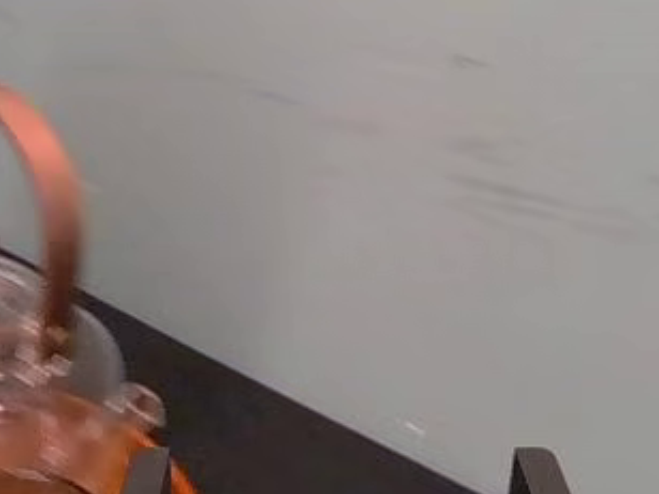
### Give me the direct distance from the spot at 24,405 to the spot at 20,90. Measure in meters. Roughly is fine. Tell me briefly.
About 0.40 meters.

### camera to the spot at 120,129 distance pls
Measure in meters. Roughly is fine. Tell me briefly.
Depth: 0.60 meters.

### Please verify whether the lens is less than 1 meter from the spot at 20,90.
yes

